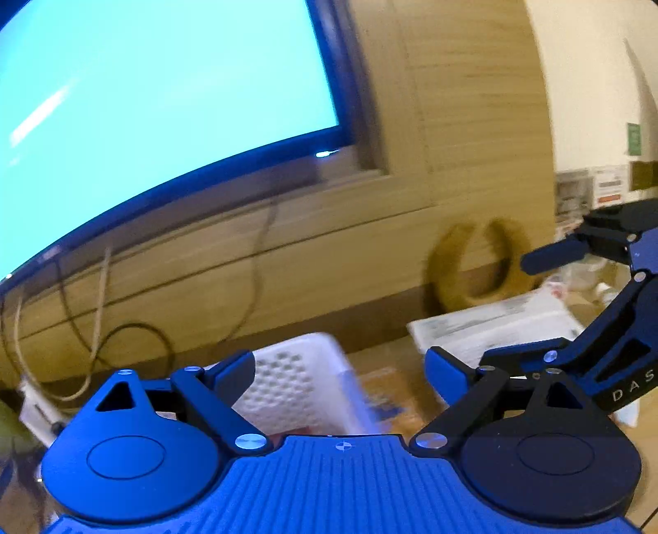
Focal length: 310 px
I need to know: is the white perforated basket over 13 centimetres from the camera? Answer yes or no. yes
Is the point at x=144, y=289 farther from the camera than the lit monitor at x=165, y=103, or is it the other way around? The point at x=144, y=289, by depth.
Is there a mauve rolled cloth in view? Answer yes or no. no
